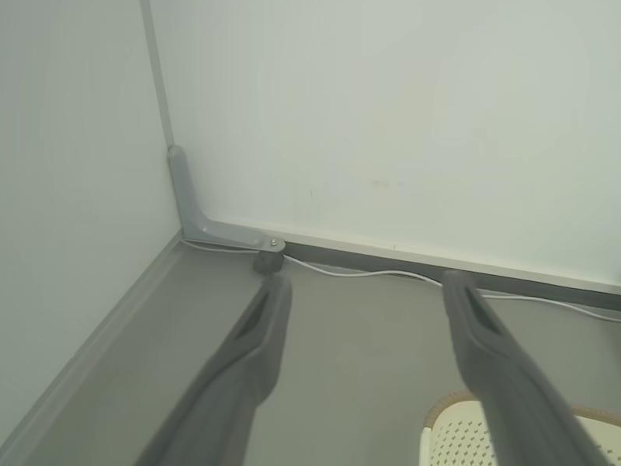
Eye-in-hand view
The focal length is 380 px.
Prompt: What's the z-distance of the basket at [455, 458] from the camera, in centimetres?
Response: approximately 46.7 cm

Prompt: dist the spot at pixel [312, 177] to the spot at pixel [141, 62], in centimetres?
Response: approximately 32.8 cm

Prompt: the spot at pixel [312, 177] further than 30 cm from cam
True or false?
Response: true

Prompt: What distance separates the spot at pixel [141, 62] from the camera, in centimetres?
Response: approximately 63.7 cm

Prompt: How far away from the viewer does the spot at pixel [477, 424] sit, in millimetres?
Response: approximately 436 mm

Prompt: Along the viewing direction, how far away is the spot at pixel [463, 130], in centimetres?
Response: approximately 63.0 cm

